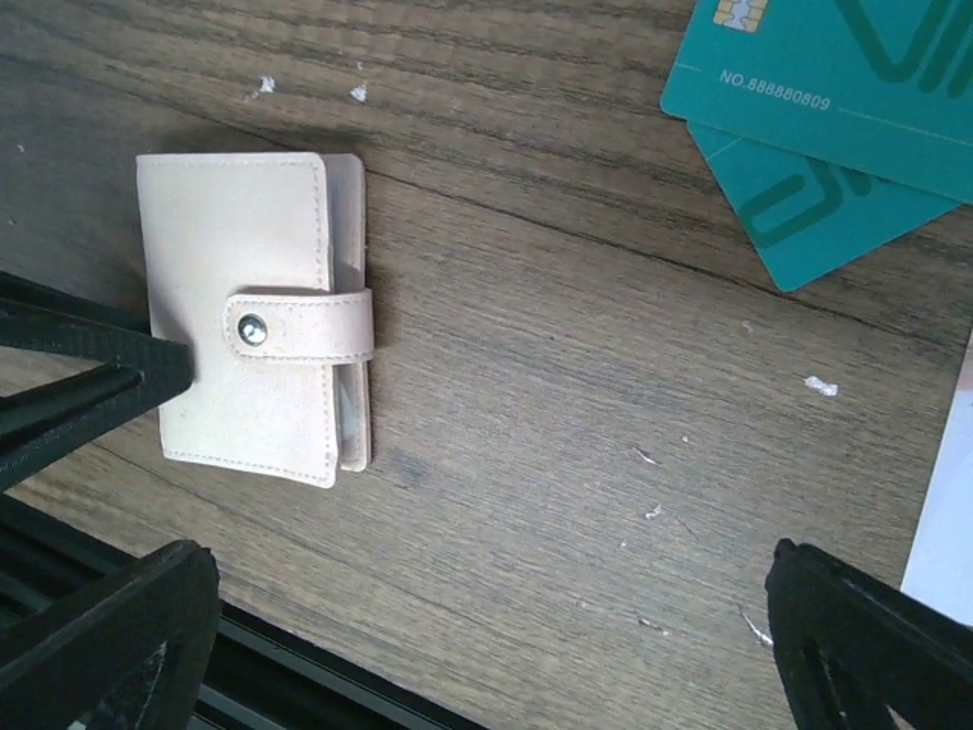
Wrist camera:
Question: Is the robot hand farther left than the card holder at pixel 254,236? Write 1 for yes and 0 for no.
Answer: 0

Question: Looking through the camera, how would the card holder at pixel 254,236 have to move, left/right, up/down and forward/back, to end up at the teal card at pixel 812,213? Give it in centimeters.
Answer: Right 15.5 cm, up 0.0 cm and back 2.8 cm.

